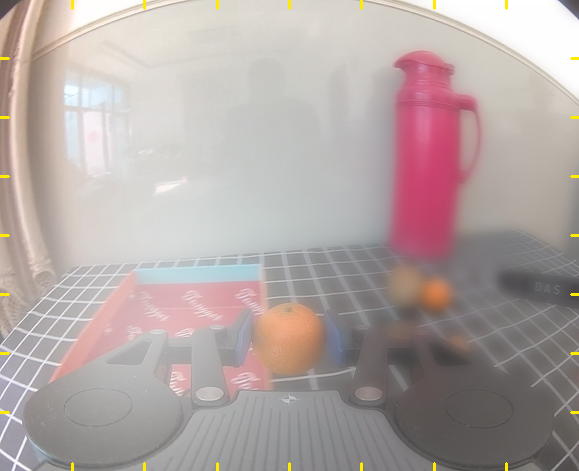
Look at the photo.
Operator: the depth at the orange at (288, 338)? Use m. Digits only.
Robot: 0.120
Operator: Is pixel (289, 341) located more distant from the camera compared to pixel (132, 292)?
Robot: no
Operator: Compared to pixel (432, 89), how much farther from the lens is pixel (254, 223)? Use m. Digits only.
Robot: 0.164
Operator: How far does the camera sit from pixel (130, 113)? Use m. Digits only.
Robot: 0.406
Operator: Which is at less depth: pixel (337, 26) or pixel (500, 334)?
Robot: pixel (500, 334)
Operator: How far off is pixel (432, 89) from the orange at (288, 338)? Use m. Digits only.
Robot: 0.457
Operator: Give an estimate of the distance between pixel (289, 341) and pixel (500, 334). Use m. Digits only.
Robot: 0.285
